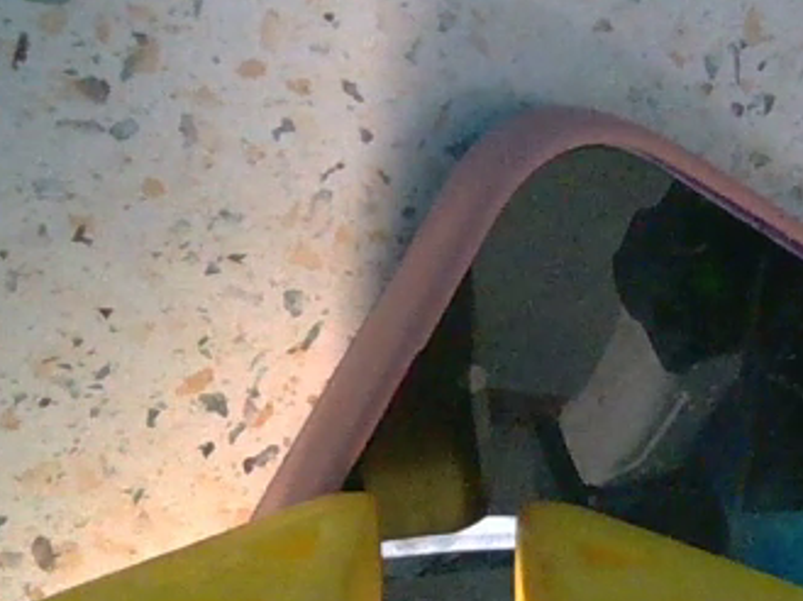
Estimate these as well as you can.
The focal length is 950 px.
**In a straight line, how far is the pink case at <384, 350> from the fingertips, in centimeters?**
2.1

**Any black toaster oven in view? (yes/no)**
no

